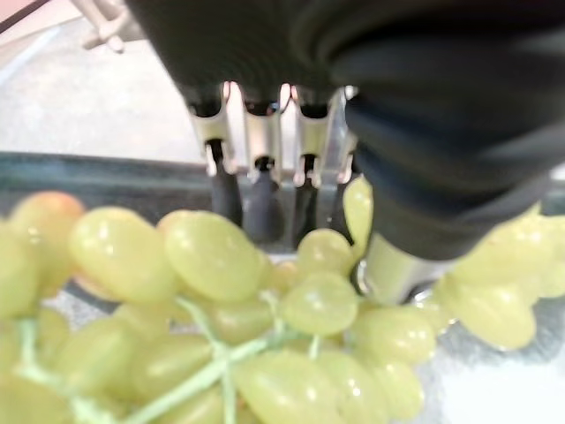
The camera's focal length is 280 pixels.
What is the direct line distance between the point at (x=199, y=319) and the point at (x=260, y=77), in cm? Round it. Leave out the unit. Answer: 8
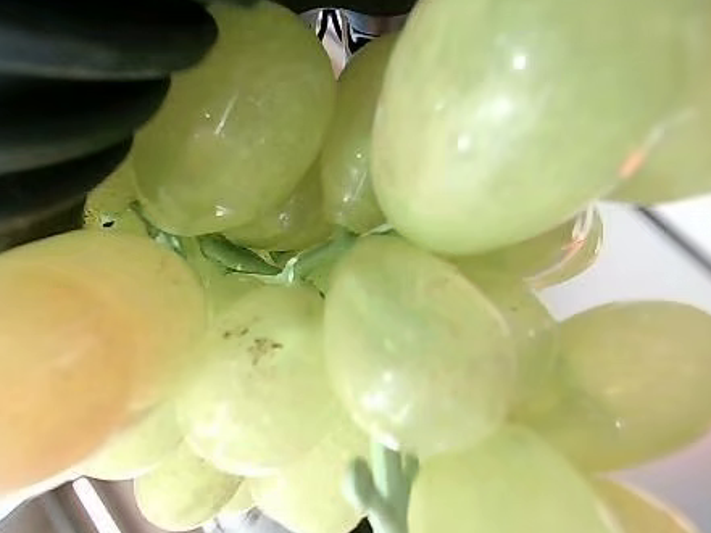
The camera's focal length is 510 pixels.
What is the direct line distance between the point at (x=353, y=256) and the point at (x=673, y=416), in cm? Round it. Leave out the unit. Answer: 5
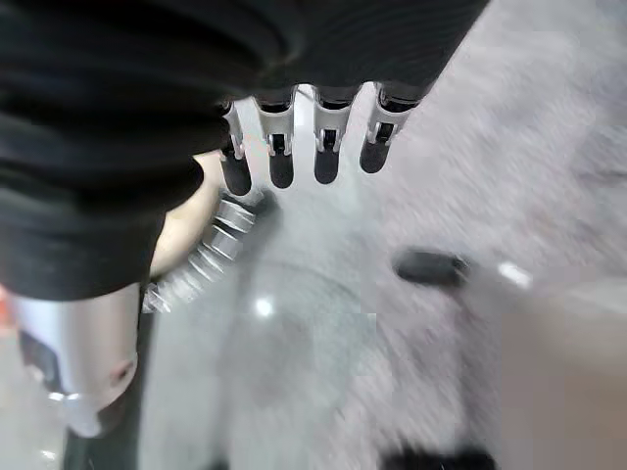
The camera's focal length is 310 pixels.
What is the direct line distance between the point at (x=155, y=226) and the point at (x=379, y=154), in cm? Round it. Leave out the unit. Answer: 15
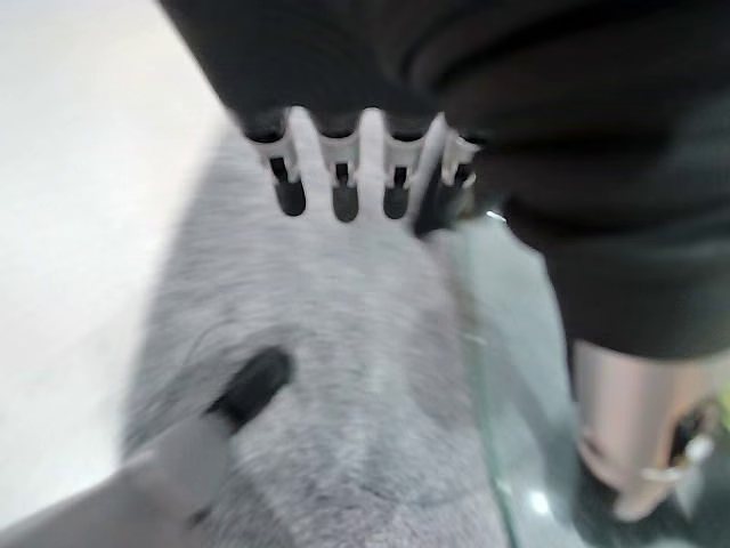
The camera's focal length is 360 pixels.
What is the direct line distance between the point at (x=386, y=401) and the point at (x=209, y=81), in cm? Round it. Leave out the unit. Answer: 60
